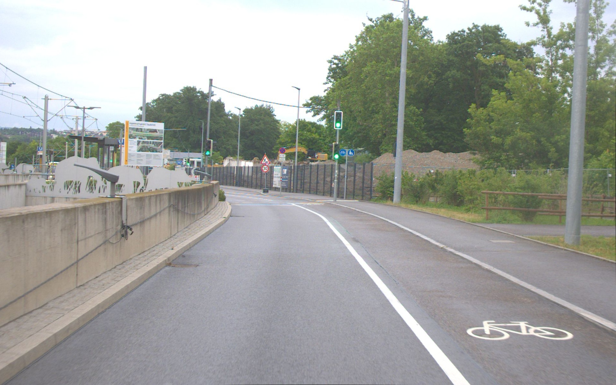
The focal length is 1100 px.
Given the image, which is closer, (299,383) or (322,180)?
(299,383)

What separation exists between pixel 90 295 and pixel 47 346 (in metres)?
3.29

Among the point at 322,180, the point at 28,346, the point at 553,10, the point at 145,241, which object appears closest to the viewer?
the point at 28,346

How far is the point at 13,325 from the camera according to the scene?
958 cm

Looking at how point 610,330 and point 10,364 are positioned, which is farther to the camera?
point 610,330

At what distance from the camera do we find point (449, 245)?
22573 mm

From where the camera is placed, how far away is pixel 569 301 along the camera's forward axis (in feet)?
41.9

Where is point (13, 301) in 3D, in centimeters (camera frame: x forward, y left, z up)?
(968, 258, -99)

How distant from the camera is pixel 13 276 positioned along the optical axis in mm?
9678

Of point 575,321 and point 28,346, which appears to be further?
point 575,321

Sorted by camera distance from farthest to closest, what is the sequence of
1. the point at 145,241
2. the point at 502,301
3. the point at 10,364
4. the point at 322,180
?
the point at 322,180, the point at 145,241, the point at 502,301, the point at 10,364

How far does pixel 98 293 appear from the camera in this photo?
12.5m

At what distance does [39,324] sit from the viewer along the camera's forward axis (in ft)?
32.0

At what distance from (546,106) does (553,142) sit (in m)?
1.95

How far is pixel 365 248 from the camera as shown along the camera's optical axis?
857 inches

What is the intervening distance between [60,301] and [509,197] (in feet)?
82.9

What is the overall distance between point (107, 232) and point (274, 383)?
22.1 feet

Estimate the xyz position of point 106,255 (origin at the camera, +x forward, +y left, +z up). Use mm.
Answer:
(14349, 2596, -869)

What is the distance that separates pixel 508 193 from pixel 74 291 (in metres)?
27.3

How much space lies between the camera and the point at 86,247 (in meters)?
13.0

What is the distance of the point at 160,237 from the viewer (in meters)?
19.7

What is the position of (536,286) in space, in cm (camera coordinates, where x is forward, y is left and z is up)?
(1469, -308, -131)

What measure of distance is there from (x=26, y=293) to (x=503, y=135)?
4885 cm
